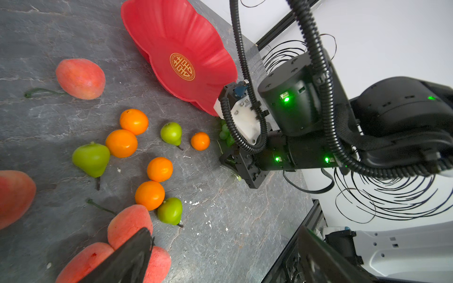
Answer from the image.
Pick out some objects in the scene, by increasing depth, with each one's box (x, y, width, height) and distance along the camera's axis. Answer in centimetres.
red peach: [55, 242, 59, 41]; 13.1 cm
red peach: [107, 204, 46, 46]; 15.9 cm
green pear: [72, 142, 38, 36]; 16.1 cm
red peach: [143, 246, 28, 37]; 16.4 cm
red peach: [56, 58, 49, 42]; 16.7 cm
orange fruit: [105, 129, 33, 29]; 18.3 cm
orange fruit: [135, 181, 30, 30]; 18.8 cm
green pear: [158, 197, 25, 30]; 19.8 cm
orange fruit: [120, 109, 29, 27]; 20.2 cm
orange fruit: [147, 157, 26, 25]; 20.5 cm
green pear: [160, 122, 22, 25]; 23.7 cm
orange fruit: [191, 132, 19, 19]; 27.3 cm
red plastic bowl: [121, 0, 117, 116]; 35.6 cm

